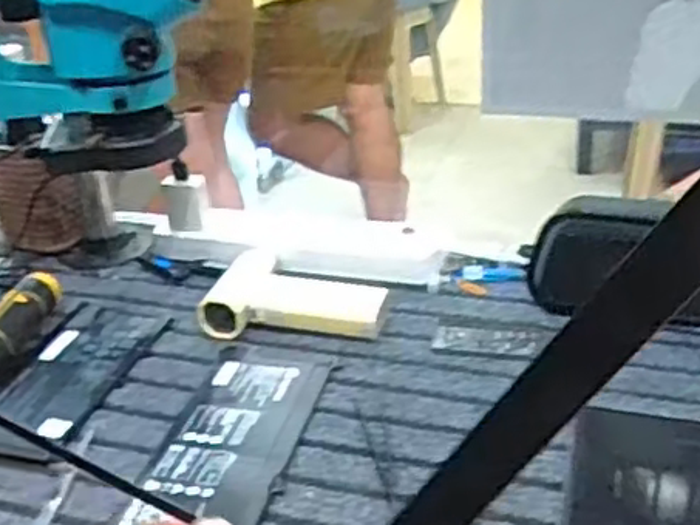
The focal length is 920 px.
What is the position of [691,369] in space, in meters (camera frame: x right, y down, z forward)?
(0.239, 0.075, 0.651)

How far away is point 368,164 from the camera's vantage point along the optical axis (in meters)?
2.333

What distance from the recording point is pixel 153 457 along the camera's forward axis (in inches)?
23.42

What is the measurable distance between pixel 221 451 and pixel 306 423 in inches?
2.43

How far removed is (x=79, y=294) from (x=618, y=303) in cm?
65.1

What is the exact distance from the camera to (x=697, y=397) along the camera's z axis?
2.051 ft

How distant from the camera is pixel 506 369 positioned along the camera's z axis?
26.17 inches

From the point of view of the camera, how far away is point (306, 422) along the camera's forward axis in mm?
624

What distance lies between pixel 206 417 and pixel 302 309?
132 millimetres

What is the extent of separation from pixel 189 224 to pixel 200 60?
1.017 meters

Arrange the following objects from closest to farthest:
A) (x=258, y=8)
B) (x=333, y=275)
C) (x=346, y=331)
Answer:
(x=346, y=331) < (x=333, y=275) < (x=258, y=8)

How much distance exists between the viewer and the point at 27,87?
2.405 ft

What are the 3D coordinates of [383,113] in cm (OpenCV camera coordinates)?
(8.3, -36.5, 225.4)

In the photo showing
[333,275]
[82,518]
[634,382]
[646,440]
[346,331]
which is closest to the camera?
[82,518]

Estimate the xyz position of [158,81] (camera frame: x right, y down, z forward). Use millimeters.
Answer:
(-153, -145, 729)

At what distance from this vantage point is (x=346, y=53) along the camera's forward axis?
2.068 m

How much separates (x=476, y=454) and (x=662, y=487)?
0.720 m

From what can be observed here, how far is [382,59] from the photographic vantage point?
214.9cm

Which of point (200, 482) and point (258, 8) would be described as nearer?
point (200, 482)

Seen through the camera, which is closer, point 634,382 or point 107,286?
point 634,382

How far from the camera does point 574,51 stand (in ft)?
2.383

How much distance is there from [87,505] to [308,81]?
5.321ft
